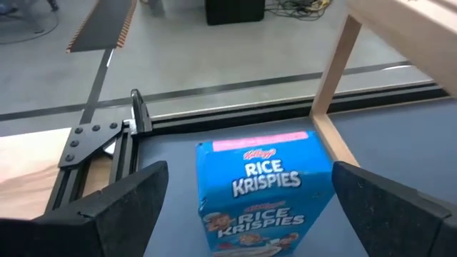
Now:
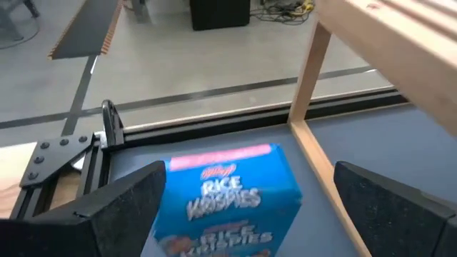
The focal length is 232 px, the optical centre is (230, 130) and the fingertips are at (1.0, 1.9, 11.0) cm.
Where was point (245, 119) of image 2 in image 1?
[269, 111]
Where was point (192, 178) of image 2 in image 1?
[235, 160]
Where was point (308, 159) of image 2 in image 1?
[331, 151]
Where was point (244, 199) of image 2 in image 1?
[284, 181]
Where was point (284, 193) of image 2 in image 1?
[323, 176]
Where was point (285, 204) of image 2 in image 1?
[324, 187]
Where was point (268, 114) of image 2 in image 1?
[290, 107]
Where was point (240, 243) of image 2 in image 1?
[273, 225]
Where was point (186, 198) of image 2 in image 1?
[230, 177]
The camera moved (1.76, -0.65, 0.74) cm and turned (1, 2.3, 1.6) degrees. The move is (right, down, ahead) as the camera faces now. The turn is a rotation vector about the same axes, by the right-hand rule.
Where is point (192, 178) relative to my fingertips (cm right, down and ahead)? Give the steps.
Same point in image 1: (235, 160)
Lens distortion: small
With the camera's turn undone = (235, 160) rotated by (-1, -2.3, -1.6) degrees = (227, 164)
Parallax in x = 227 - 192 = 35 px
Pixels from centre = 227 - 230 = -3 px
Depth = (focal length * move right - pixels from centre * move ahead) / parallax = (232 * 1.76 - (-3) * 0.74) / 35 = (408.32 - (-2.22)) / 35 = 410.54 / 35 = 11.7 cm
Right of the camera = (x - centre x) * depth / focal length = (192 - 230) * 11.7 / 232 = -1.9 cm
Down from the camera = (y - centre y) * depth / focal length = (178 - 130) * 11.7 / 232 = 2.4 cm
From the fingertips = (right, down, depth) - fingertips = (-1.9, 2.4, 11.7) - (1.0, 1.9, 11.0) = (-2.9, 0.5, 0.7) cm
Between the fingers? maybe
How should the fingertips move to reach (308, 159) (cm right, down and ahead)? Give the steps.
Same point in image 1: (331, 151)
Lens distortion: small
With the camera's turn undone = (331, 151) rotated by (-1, -2.3, -1.6) degrees = (321, 152)
Parallax in x = 321 - 308 = 13 px
Pixels from centre = 321 - 230 = 91 px
Depth = (focal length * move right - pixels from centre * move ahead) / parallax = (232 * 1.76 - 91 * 0.74) / 13 = (408.32 - 67.34) / 13 = 340.98 / 13 = 26.2 cm
Right of the camera = (x - centre x) * depth / focal length = (308 - 230) * 26.2 / 232 = 8.8 cm
Down from the camera = (y - centre y) * depth / focal length = (159 - 130) * 26.2 / 232 = 3.3 cm
From the fingertips = (right, down, depth) - fingertips = (8.8, 3.3, 26.2) - (1.0, 1.9, 11.0) = (7.8, 1.4, 15.2) cm
Between the fingers? no
